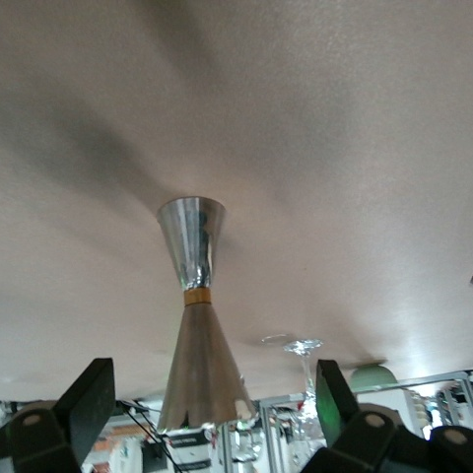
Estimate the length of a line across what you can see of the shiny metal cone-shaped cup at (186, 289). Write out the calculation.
Actual size ≈ 11.5 cm
Opposite edges: (173, 201), (207, 423)
Size in pixels = √((207 - 173)² + (423 - 201)²) = 225 px
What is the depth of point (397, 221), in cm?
26.4
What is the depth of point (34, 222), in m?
0.22
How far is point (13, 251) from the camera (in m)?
0.24
